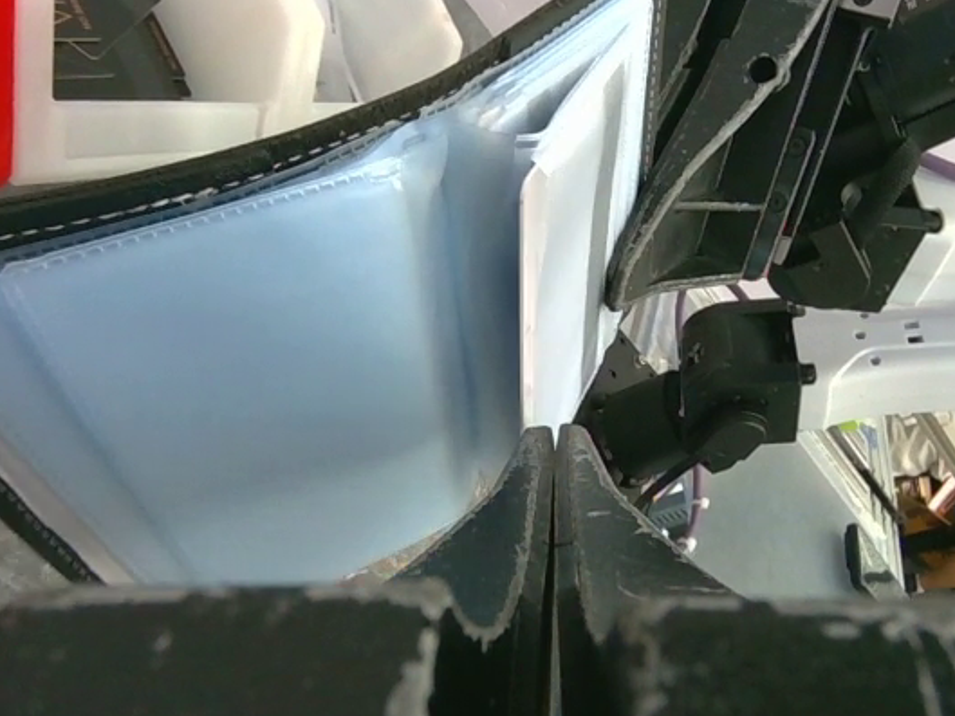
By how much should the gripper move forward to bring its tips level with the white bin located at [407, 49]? 33.5 cm
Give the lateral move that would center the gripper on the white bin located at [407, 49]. left: 8.7 cm
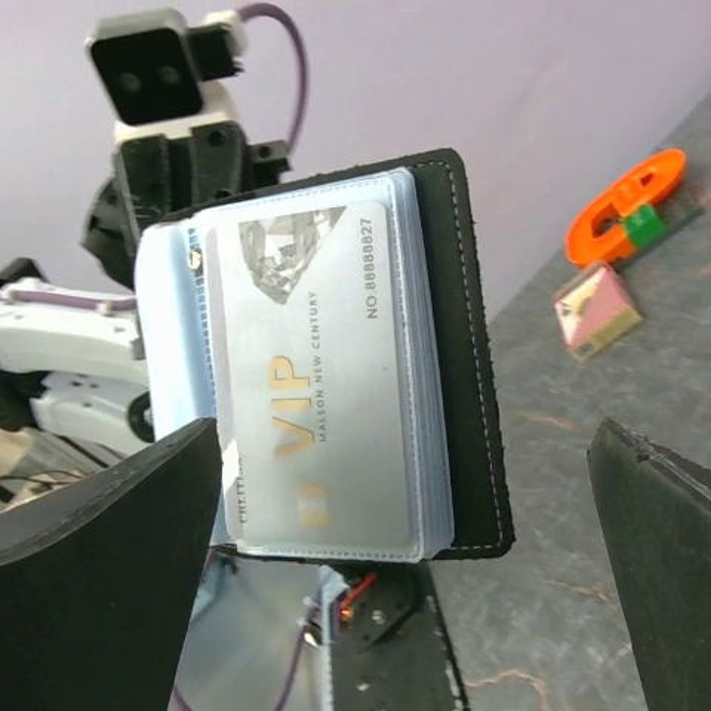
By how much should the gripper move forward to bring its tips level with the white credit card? 2.6 cm
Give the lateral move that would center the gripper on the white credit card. left: 2.3 cm
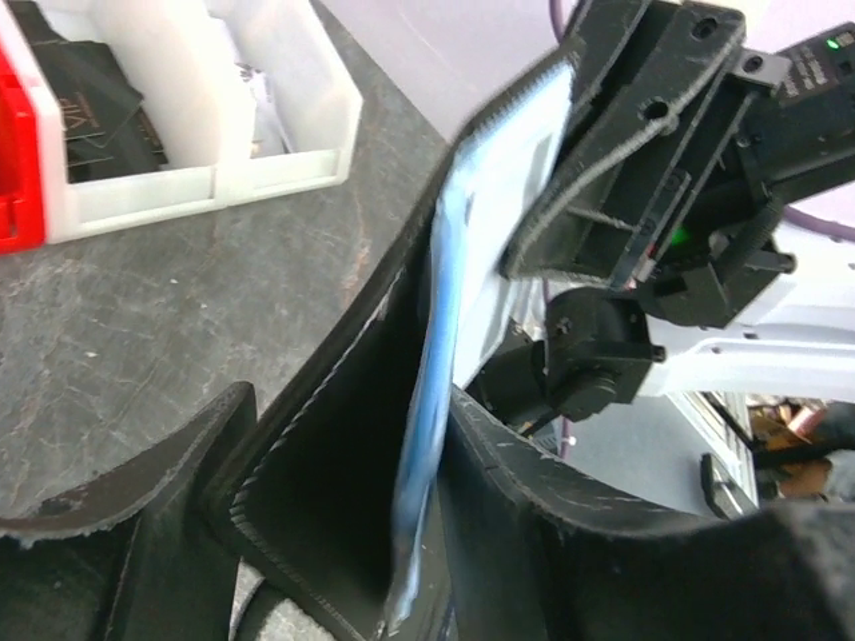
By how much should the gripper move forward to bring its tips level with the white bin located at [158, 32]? 28.6 cm
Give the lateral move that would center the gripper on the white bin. left: 11.5 cm
